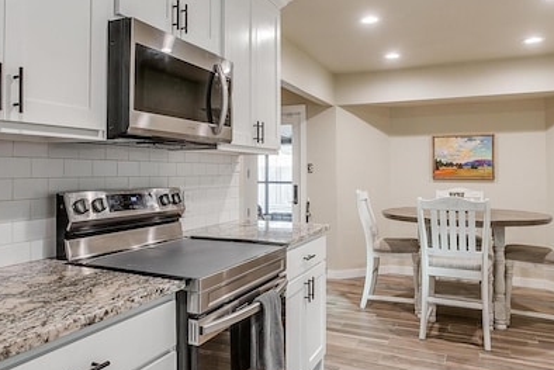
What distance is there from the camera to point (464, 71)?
5.23m

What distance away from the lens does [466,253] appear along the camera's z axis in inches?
147

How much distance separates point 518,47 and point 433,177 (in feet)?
5.95

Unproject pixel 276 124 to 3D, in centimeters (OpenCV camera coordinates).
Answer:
(-1, -38, 305)

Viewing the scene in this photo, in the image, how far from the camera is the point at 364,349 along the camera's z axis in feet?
11.3

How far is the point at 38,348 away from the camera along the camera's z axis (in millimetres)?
951

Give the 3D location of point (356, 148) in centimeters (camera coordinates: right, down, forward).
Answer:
(93, -43, 584)

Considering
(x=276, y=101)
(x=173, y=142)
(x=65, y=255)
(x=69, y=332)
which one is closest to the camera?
(x=69, y=332)

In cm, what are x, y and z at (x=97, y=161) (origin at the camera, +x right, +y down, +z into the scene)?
(-76, -10, 197)

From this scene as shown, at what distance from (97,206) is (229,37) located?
1.14 m

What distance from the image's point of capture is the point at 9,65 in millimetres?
1252

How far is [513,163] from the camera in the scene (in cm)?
567

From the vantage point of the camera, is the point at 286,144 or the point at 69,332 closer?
the point at 69,332

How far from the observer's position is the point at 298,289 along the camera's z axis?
246cm

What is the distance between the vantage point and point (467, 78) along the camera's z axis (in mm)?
5212

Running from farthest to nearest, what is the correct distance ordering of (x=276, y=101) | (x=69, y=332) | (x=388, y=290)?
1. (x=388, y=290)
2. (x=276, y=101)
3. (x=69, y=332)

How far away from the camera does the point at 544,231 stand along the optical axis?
549 centimetres

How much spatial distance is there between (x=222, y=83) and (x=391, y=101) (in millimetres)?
3769

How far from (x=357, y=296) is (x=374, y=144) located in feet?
6.62

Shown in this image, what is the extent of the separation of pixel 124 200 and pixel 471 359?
263 centimetres

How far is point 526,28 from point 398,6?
128cm

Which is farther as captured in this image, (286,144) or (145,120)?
(286,144)

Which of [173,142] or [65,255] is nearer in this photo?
[65,255]
